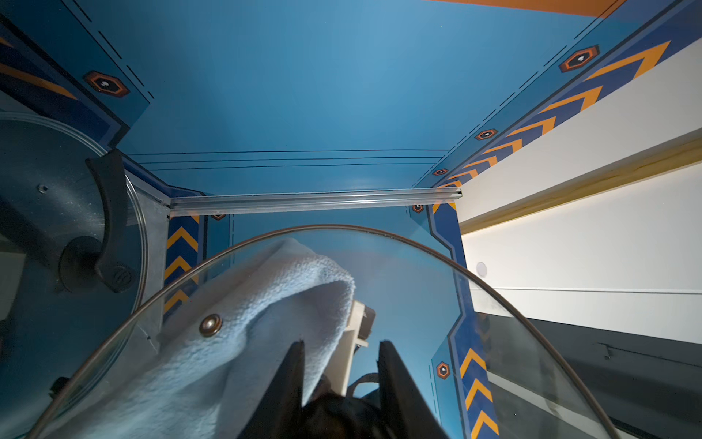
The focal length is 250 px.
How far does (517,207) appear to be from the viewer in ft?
6.54

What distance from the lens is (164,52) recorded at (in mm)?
298

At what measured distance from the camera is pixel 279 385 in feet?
0.24

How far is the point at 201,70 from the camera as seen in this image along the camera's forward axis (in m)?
0.33

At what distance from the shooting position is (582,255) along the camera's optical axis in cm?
161.5

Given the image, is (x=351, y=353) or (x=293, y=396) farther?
(x=351, y=353)

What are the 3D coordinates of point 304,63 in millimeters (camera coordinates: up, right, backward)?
(193, -53, -334)

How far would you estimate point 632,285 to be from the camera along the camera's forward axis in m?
1.41

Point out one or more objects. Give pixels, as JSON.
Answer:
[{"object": "glass", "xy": [417, 284]}]

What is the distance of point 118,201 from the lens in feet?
0.85

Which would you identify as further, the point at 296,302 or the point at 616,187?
the point at 616,187

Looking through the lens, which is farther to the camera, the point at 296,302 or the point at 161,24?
the point at 161,24

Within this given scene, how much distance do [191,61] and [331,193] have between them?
545mm

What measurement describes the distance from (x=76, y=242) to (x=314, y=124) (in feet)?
1.20

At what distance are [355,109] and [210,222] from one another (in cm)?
58.8

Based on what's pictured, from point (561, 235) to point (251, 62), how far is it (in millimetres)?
2190

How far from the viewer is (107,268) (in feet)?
0.93

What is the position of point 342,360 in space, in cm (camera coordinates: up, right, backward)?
(-7.7, 0.0, -14.0)
